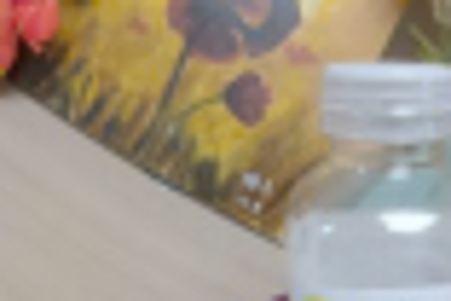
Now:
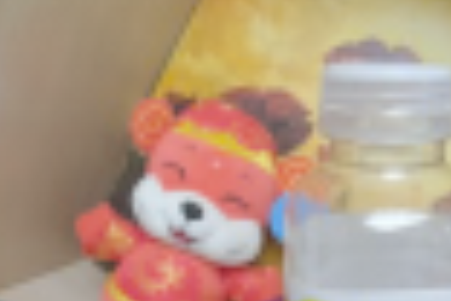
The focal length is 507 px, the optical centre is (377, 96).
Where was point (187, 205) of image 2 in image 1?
out of view
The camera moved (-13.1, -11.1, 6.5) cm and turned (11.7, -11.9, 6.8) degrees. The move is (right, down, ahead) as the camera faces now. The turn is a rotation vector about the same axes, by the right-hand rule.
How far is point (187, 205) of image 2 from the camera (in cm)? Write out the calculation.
Match in image 1: out of view, so can't triangulate
Estimated depth ≈ 34.6 cm
